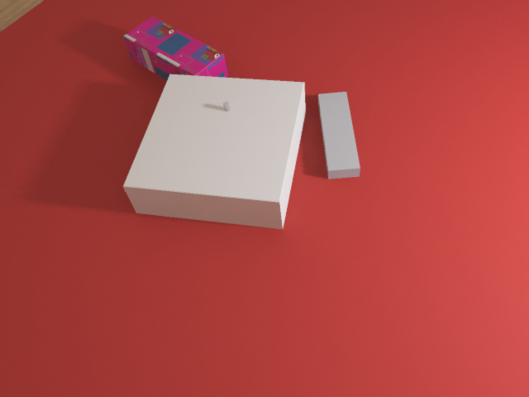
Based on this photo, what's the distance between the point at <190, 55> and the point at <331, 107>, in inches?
6 inches
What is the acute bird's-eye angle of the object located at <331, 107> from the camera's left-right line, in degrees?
88°
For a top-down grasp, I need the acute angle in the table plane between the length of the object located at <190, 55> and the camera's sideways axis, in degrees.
41°
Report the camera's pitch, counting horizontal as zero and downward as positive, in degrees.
54°
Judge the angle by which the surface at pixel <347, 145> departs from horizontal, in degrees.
0°
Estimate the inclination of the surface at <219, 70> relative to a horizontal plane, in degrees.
90°
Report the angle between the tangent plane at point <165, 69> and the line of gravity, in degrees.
0°
